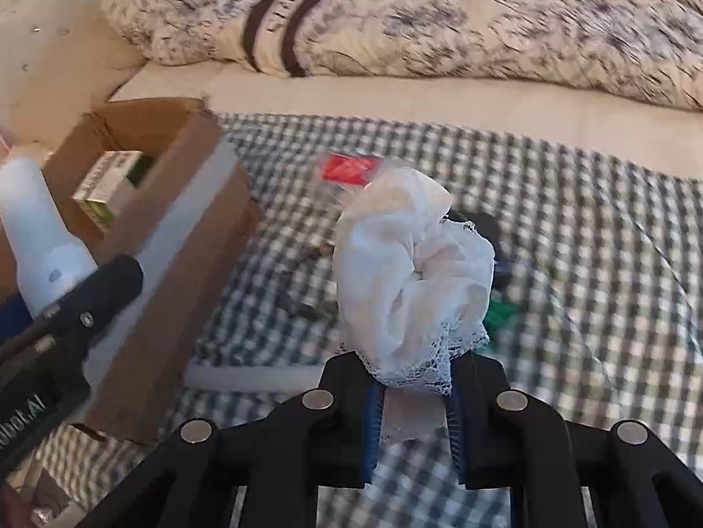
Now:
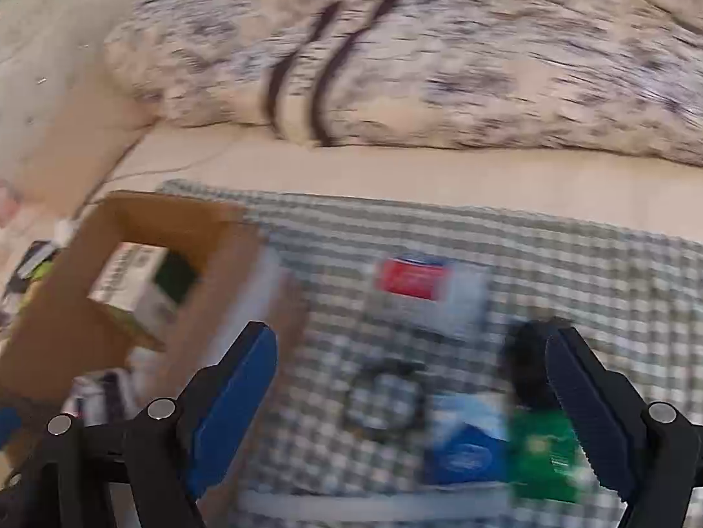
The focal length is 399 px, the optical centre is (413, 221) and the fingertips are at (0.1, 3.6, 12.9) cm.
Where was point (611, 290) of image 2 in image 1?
[539, 196]
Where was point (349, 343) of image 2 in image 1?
[294, 233]
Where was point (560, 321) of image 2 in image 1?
[486, 217]
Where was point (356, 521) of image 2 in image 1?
[281, 392]
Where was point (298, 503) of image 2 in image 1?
[232, 374]
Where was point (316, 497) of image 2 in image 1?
[246, 368]
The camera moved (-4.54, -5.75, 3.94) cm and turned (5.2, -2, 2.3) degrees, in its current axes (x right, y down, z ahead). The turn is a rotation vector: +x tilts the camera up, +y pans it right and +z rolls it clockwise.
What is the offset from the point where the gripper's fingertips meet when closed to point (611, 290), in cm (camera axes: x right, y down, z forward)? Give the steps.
Match in image 1: (539, 196)
Lens distortion: too large to triangulate
Depth ≈ 32.4 cm
Right of the camera ≈ 17.9 cm
Down from the camera ≈ 6.3 cm
From the fingertips = (right, down, depth) − fingertips = (17.9, 6.3, 32.4) − (0.1, 3.6, 12.9) = (17.8, 2.7, 19.5) cm
Between the fingers? no
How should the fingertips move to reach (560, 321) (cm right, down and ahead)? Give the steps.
Match in image 1: (486, 217)
Lens distortion: too large to triangulate
Depth ≈ 30.6 cm
Right of the camera ≈ 12.1 cm
Down from the camera ≈ 8.2 cm
From the fingertips = (right, down, depth) − fingertips = (12.1, 8.2, 30.6) − (0.1, 3.6, 12.9) = (12.0, 4.6, 17.7) cm
Between the fingers? no
